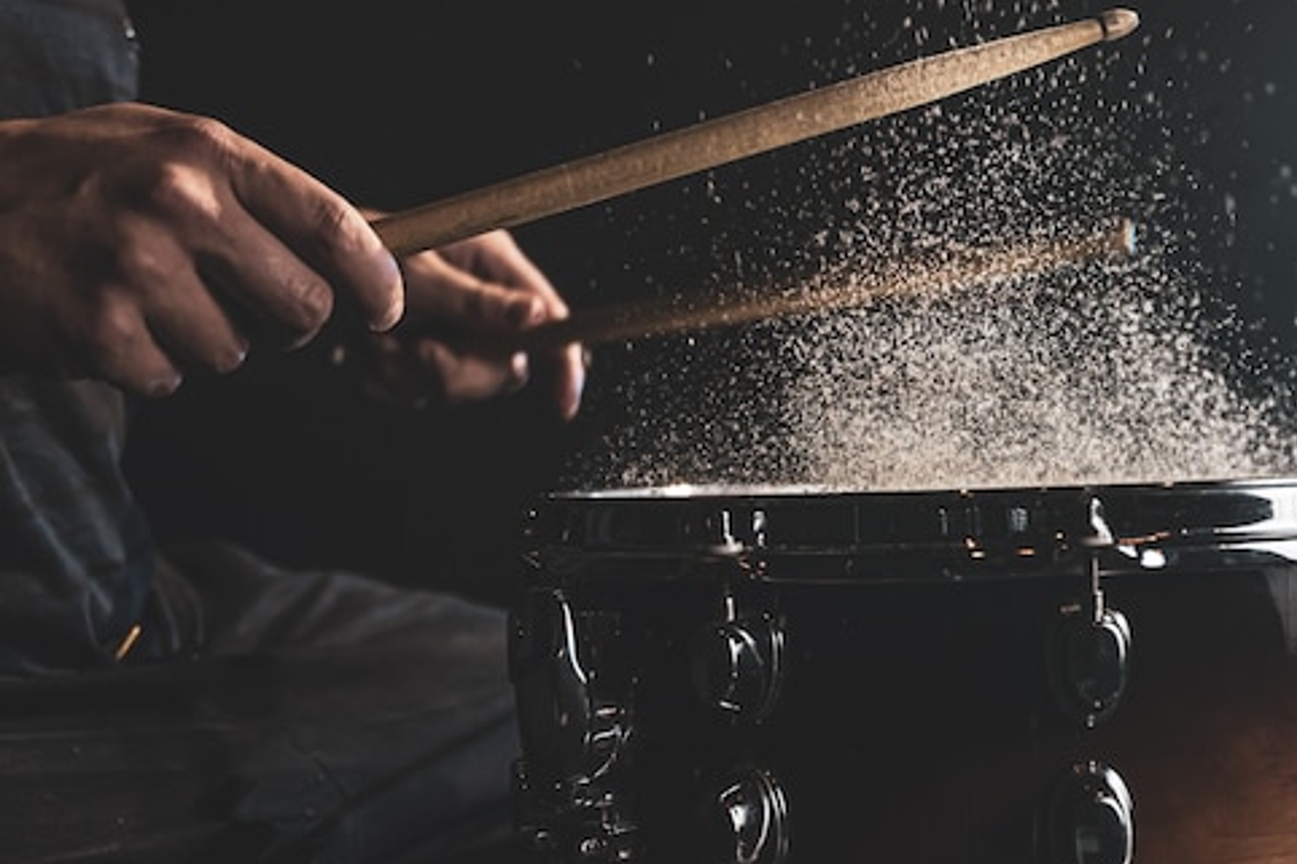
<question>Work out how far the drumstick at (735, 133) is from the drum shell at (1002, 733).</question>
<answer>25.6 centimetres.</answer>
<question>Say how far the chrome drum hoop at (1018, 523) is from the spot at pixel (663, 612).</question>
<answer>14.4 centimetres.</answer>
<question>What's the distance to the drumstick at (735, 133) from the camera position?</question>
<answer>106.7 centimetres.</answer>
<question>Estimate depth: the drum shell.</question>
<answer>97.5 centimetres.</answer>
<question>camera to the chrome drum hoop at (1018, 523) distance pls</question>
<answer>96.7 centimetres.</answer>
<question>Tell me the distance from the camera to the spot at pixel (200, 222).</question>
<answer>103.3 centimetres.</answer>
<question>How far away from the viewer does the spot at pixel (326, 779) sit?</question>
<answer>123.3 centimetres.</answer>
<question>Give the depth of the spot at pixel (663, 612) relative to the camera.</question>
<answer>102.7 centimetres.</answer>
